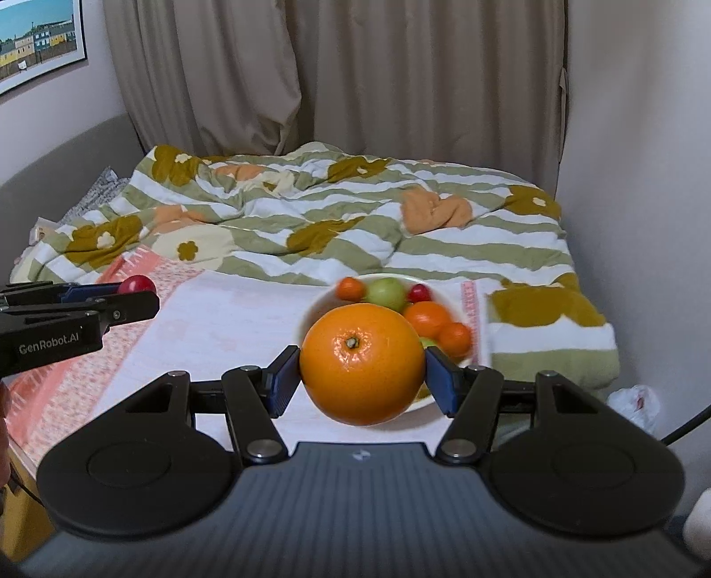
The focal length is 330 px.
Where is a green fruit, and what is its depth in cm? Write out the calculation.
Position in the image: (386, 291)
Edge pixels: (367, 286), (406, 298)
Size in pixels = √((406 - 367)² + (298 - 286)²) = 41 px
Real size ≈ 4.9 cm
Distance = focal length · real size / size in pixels = 330 · 4.9 / 41 = 39.4 cm
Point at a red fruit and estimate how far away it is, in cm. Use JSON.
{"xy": [137, 283], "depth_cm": 18.6}
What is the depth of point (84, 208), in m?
1.069
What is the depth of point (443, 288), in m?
0.473
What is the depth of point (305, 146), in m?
1.398
